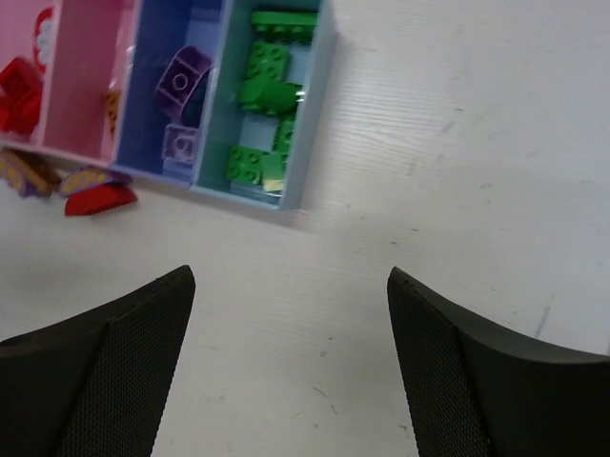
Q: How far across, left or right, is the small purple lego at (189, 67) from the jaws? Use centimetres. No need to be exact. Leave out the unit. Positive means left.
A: 10
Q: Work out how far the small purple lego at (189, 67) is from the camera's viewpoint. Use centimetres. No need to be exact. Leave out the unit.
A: 32
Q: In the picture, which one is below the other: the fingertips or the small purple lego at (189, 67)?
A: the fingertips
